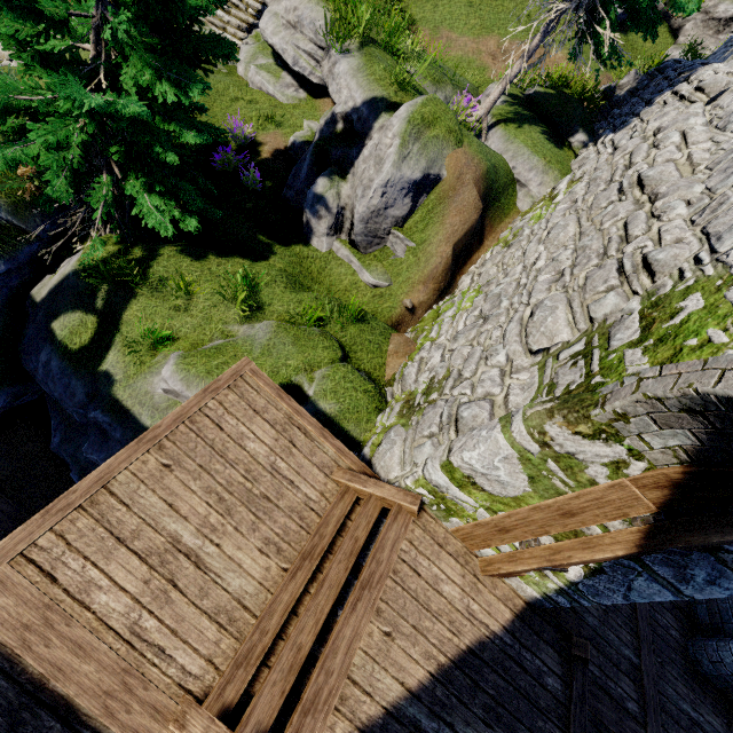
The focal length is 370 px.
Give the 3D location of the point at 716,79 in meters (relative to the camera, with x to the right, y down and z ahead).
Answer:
(6.59, -5.41, 6.91)

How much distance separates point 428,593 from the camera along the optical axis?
3.93 meters

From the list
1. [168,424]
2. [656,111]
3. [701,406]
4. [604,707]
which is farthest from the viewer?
[656,111]

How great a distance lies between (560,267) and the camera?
5.44 m

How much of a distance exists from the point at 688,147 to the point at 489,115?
6559mm

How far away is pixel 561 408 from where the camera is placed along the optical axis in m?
3.07

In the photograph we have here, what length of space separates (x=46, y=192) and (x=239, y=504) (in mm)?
5381

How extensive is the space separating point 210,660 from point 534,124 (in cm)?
1325

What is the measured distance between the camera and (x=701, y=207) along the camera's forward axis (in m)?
4.15

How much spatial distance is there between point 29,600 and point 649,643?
8.55m

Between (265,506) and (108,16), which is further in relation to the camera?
(108,16)

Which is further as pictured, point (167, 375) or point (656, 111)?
point (656, 111)

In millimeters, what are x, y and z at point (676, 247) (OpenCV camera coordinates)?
(3195, -1222, 3779)

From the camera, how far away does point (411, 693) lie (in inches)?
132

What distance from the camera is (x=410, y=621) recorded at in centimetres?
368

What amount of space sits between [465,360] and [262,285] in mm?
4202

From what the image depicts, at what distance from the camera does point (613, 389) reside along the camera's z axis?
2846 mm

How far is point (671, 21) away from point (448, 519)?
1008 inches

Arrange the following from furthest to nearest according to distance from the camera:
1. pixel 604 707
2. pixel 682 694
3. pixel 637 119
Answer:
pixel 637 119
pixel 682 694
pixel 604 707

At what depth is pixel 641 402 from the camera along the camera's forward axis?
2.57 meters

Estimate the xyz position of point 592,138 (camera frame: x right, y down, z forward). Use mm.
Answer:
(6572, -6639, 10648)

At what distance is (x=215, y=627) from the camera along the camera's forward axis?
3.28 m
